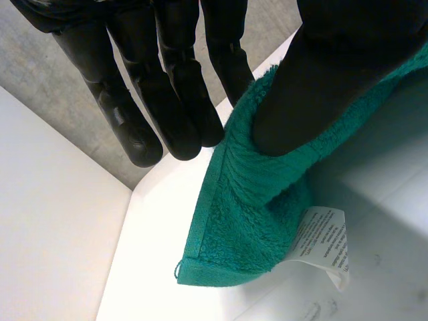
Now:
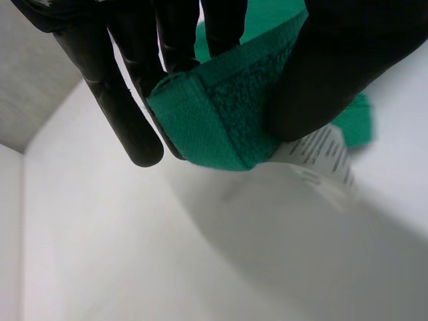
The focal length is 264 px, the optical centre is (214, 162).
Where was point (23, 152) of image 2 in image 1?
[133, 189]
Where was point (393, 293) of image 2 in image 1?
out of view
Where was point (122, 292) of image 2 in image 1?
out of view
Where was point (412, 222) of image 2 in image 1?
out of view
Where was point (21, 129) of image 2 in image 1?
[135, 169]
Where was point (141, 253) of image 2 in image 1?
out of view
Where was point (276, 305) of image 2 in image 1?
out of view
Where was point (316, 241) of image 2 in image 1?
out of view
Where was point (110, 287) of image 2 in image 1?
out of view
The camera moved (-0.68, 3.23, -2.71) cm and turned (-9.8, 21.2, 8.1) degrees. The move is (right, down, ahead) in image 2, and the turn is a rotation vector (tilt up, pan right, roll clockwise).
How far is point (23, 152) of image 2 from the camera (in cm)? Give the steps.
In image 1: (133, 189)
Lens distortion: small
With the camera's turn undone = (133, 189) rotated by (9.8, -21.2, -8.1) degrees = (10, 166)
Parallax in y = 166 - 152 = 14 px
Pixels from centre = 166 - 162 = 4 px
Depth = (focal length * move down - pixels from centre * move ahead) / parallax = (264 * 3.23 - 4 * (-2.71)) / 14 = (852.72 - (-10.84)) / 14 = 863.56 / 14 = 61.7 cm
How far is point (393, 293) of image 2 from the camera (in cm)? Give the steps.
In image 1: out of view, so can't triangulate
Estimated depth ≈ 11.2 cm
